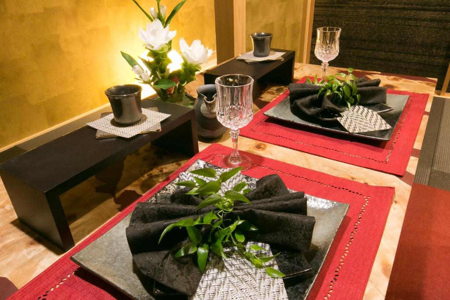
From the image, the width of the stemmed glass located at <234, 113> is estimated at 7 cm.
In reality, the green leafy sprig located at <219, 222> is 15 cm wide.
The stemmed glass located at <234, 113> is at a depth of 89 cm.
